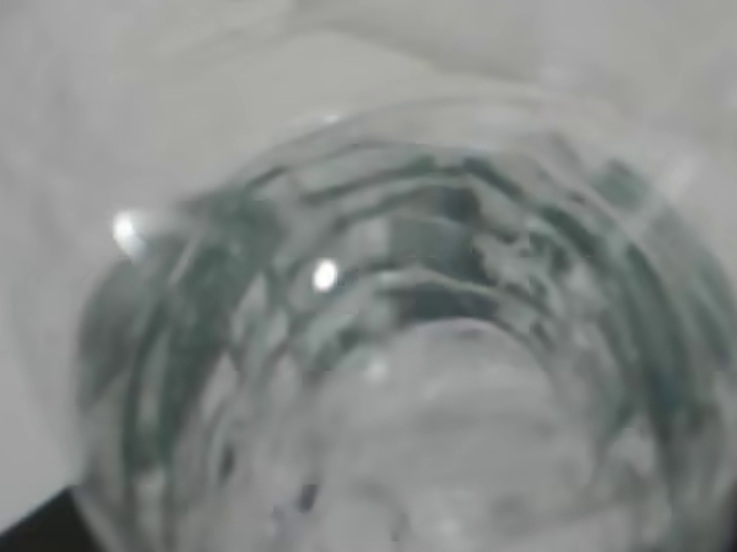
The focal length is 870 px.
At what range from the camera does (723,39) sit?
1.332 ft

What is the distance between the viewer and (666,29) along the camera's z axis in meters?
0.413

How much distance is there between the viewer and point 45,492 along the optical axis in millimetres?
292

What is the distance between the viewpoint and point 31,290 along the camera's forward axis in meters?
0.354

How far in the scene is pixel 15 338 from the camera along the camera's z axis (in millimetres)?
340

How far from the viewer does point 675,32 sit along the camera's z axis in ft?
1.353

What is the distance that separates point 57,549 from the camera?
7.7 cm

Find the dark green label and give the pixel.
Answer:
[416,391]

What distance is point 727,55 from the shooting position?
1.343ft
